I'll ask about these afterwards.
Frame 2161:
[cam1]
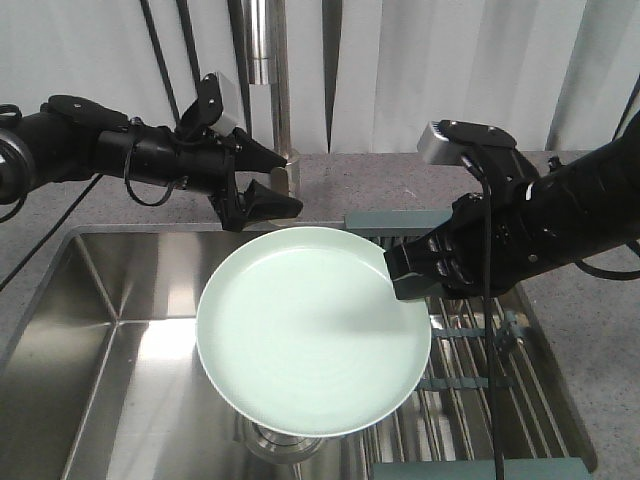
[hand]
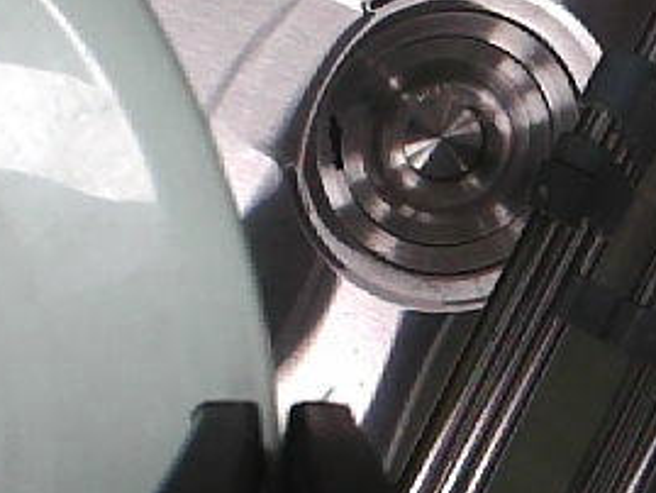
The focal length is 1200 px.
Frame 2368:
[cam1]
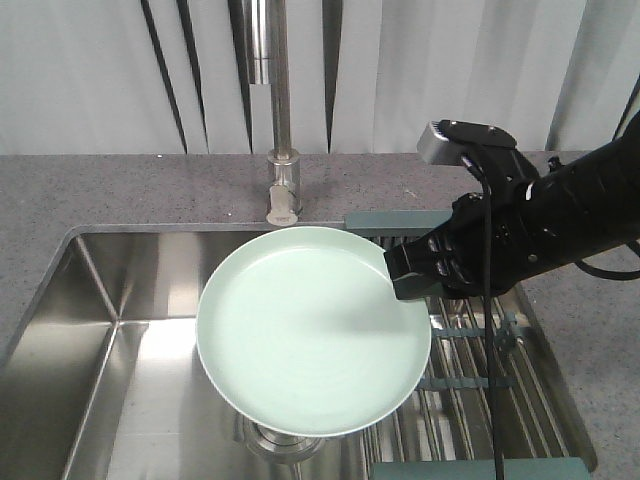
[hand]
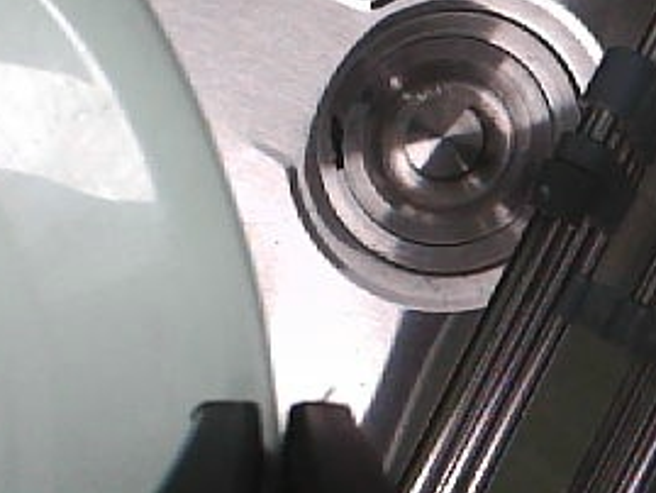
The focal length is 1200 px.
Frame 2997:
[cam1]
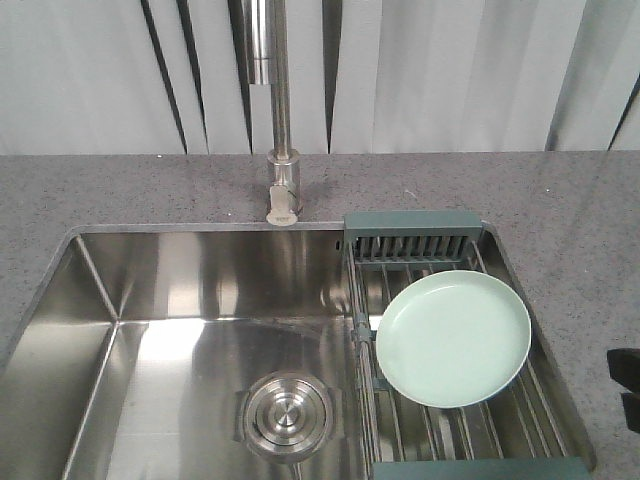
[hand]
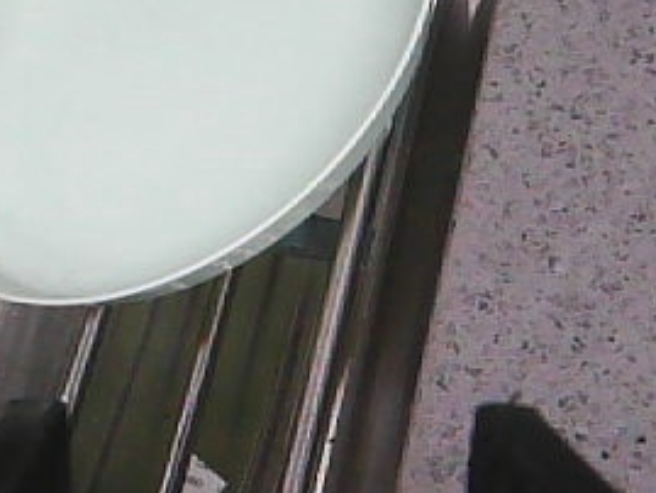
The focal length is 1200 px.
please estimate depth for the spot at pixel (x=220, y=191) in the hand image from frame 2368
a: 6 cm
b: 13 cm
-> b: 13 cm
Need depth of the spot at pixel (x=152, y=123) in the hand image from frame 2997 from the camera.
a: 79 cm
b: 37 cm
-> b: 37 cm
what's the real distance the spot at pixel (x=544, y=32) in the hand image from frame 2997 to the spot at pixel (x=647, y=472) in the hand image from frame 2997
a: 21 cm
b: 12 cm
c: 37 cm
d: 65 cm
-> b: 12 cm
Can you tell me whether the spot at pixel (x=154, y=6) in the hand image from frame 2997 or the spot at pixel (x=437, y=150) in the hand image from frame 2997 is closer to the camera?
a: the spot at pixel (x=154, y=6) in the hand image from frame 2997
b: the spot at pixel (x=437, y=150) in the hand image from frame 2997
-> b: the spot at pixel (x=437, y=150) in the hand image from frame 2997
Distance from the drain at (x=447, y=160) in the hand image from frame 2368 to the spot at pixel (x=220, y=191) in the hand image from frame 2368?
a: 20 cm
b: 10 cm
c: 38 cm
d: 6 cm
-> c: 38 cm
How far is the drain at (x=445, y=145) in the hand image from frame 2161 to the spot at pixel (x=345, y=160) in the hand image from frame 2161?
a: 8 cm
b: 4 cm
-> b: 4 cm
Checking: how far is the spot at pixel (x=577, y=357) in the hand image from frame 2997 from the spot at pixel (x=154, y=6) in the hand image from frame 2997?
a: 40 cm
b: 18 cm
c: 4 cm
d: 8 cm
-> b: 18 cm
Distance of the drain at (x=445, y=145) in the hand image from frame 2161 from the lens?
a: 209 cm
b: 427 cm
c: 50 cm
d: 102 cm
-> c: 50 cm
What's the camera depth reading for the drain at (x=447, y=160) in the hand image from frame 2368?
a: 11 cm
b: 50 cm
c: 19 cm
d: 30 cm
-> b: 50 cm
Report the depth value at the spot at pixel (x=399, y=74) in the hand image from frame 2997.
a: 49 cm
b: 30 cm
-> b: 30 cm
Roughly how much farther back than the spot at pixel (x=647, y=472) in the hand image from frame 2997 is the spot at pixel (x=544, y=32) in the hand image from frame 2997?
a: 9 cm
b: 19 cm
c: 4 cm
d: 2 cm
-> c: 4 cm
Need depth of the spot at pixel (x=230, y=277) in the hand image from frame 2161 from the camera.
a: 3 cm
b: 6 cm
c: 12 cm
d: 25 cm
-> c: 12 cm
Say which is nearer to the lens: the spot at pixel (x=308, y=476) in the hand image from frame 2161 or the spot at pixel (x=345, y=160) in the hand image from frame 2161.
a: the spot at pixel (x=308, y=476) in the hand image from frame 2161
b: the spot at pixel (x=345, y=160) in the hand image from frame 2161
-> a: the spot at pixel (x=308, y=476) in the hand image from frame 2161
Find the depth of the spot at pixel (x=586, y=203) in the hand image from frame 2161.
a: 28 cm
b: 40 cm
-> a: 28 cm
